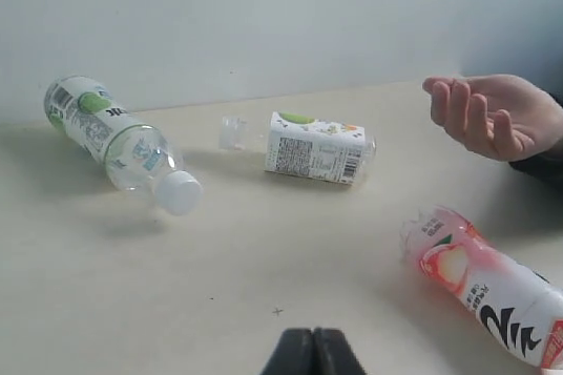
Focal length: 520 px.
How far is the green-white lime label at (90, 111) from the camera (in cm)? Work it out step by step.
True span: about 6.0 cm
Opposite edges: (68, 135), (108, 92)
Span in pixels = sqrt((108 - 68)^2 + (135 - 92)^2) = 59 px
Distance from the camera = focal length * true span / span in pixels = 520 * 6.0 / 59 = 52.9 cm
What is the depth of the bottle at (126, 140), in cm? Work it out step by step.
True span: about 5.6 cm
Opposite edges: (103, 165), (144, 123)
Span in pixels = sqrt((144 - 103)^2 + (165 - 123)^2) = 59 px
Distance from the camera = focal length * true span / span in pixels = 520 * 5.6 / 59 = 49.4 cm
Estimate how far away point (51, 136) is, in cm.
59.2
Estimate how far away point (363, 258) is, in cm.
51.0
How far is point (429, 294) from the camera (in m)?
0.486
